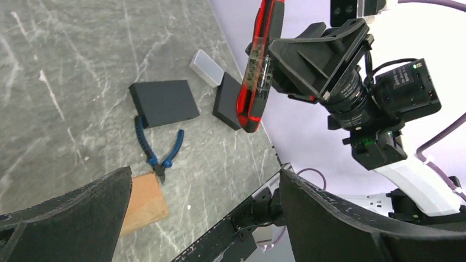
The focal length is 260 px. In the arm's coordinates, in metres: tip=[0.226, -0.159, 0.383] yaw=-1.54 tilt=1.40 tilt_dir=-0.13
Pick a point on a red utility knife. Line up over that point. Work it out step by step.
Red utility knife: pixel (256, 85)
Going straight down, the gripper lands at: (53, 229)
Error right in the image ≈ 0.086 m
Error up in the image ≈ 0.123 m
Image right, in the arm's axes = (cos(yaw), sin(yaw)) = (cos(-1.54), sin(-1.54)) = (0.031, -1.000)
Image up, in the arm's axes = (-sin(yaw), cos(yaw)) = (1.000, 0.031)
Move = error right * image right + error up * image up = 0.086 * (0.031, -1.000) + 0.123 * (1.000, 0.031) = (0.126, -0.082) m
Target = tip + move = (0.226, -0.159) + (0.126, -0.082) = (0.352, -0.241) m
Length of the move = sqrt(0.126^2 + (-0.082)^2) = 0.150 m
Lined up already (within 0.02 m)? 0.150 >= 0.02, so no
